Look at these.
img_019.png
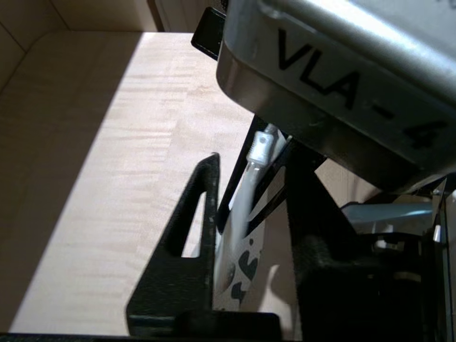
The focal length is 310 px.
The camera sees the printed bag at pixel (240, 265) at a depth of 14.3 centimeters.
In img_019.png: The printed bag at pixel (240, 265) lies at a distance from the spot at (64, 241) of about 18.8 centimeters.
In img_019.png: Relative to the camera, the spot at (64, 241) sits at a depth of 26.1 centimeters.
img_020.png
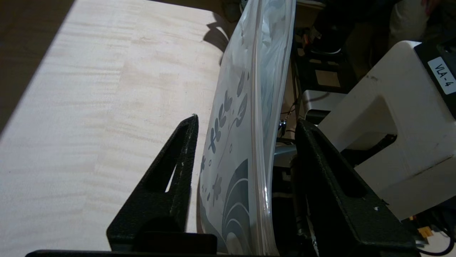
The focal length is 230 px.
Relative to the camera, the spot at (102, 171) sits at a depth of 19.9 centimeters.
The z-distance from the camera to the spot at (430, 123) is 20.8 centimeters.
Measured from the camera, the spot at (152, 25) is 30.3 centimeters away.
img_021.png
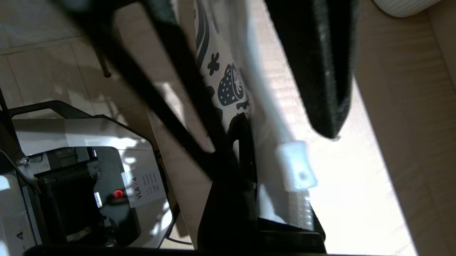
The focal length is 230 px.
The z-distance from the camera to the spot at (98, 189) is 62.2 centimeters.
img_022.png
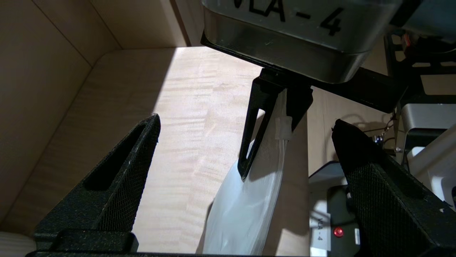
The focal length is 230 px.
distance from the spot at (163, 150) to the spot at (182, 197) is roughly 6.8 centimeters
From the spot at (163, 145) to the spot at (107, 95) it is 14.4 centimeters.
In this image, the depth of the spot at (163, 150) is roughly 29.3 centimeters.
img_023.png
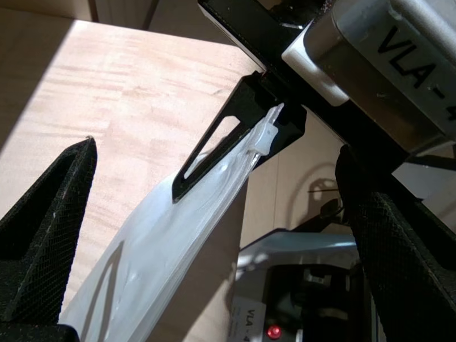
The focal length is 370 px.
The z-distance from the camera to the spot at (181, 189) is 18.2 centimeters.
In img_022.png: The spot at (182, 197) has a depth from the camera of 25.8 centimeters.
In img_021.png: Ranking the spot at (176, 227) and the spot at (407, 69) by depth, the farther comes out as the spot at (176, 227).
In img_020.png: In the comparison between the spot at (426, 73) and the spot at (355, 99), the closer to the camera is the spot at (426, 73).
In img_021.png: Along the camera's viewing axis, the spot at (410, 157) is 25.6 centimeters out.
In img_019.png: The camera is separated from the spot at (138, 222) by 26.1 centimeters.
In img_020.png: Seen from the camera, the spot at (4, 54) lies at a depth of 23.7 centimeters.
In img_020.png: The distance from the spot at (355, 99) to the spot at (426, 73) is 10.3 centimeters.
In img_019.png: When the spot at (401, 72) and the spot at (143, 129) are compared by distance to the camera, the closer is the spot at (401, 72).
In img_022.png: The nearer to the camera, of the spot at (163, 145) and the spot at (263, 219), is the spot at (263, 219).
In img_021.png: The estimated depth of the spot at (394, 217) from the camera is 24.0 centimeters.
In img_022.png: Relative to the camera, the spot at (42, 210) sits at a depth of 27.9 centimeters.
